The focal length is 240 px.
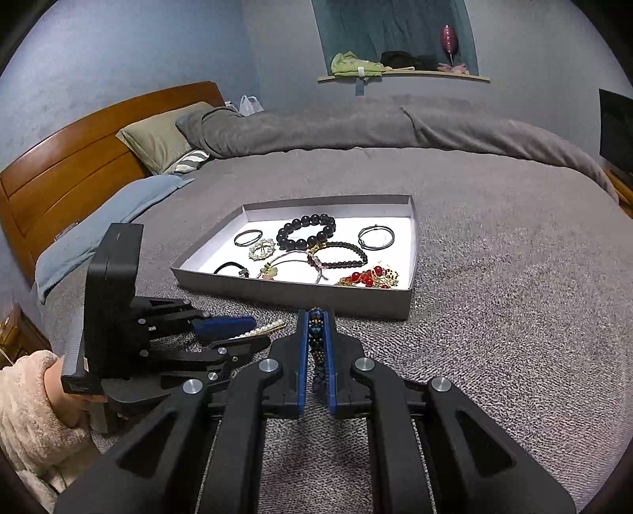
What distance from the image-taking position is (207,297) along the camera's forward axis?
10.75 inches

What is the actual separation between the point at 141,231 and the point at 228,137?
1.044 m

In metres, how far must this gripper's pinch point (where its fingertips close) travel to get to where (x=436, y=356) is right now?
0.102

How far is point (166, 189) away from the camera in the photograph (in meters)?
0.764

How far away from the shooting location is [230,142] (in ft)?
3.181

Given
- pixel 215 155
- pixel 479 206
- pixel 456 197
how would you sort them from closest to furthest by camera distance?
pixel 479 206
pixel 456 197
pixel 215 155

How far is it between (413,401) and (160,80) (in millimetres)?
1919

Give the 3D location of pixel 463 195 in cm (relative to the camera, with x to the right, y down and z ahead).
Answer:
(26.2, -11.1, 36.0)

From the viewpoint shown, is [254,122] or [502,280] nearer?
[502,280]

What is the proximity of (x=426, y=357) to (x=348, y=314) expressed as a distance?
80 millimetres

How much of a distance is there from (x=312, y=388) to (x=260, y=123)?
3.761 ft

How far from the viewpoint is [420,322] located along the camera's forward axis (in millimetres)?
187

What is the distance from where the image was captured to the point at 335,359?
3.32 inches

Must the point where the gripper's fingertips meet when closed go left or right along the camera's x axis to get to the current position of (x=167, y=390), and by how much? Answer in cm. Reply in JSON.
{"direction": "left", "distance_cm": 9.2}

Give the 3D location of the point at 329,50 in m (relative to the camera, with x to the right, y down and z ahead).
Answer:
(0.155, -2.001, 1.682)

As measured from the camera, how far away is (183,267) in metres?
0.309

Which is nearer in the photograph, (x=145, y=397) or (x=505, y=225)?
(x=145, y=397)

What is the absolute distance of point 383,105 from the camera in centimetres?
94.0

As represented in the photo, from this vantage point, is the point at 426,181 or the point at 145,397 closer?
the point at 145,397

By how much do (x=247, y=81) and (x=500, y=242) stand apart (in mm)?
2511

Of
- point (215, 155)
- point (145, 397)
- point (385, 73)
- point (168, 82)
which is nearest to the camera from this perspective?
point (145, 397)

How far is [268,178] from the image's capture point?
626 mm

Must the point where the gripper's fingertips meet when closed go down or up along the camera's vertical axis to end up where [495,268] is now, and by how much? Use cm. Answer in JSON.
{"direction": "up", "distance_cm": 2.6}

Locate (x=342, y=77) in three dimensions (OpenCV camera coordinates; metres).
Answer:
(0.265, -1.691, 1.795)

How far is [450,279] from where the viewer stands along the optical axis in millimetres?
217

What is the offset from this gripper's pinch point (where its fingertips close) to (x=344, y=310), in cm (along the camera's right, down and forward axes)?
(2.6, 0.8, 8.1)

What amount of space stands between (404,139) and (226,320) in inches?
28.00
